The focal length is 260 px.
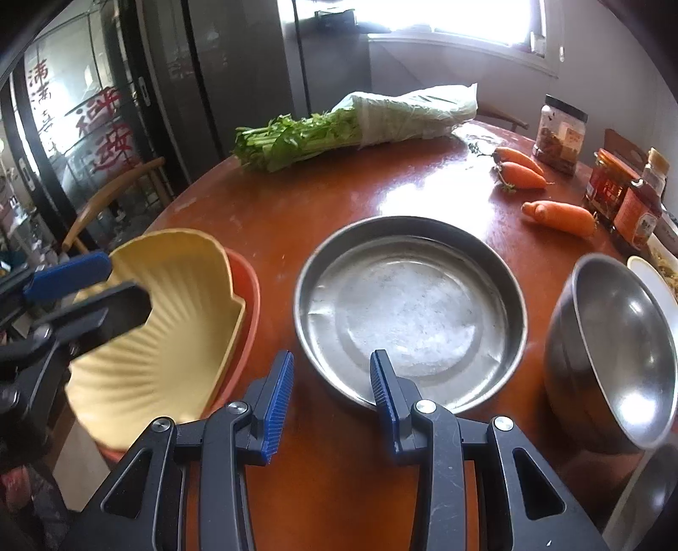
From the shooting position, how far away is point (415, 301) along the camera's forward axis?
161mm

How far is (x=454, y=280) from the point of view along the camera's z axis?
0.167m

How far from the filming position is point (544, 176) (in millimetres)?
267

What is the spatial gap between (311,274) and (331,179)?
0.165 m

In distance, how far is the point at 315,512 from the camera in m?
0.092

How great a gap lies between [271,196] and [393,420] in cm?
25.5

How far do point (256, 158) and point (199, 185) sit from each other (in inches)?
3.88

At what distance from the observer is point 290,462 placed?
10.9 centimetres

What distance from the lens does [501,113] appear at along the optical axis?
80.5 cm

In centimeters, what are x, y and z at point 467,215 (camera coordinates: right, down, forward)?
(12.8, -7.1, 22.2)

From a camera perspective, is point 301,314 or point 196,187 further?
point 196,187

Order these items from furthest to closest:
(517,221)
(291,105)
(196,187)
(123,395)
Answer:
(291,105) > (196,187) > (517,221) > (123,395)

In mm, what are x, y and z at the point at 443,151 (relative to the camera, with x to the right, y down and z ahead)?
(164, -208, 330)

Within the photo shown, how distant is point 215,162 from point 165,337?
1268 mm

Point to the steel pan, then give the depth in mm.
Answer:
(407, 314), 156 mm

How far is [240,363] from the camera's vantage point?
4.58 inches

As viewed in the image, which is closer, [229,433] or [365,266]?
[229,433]

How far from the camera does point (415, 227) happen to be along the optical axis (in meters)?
0.184
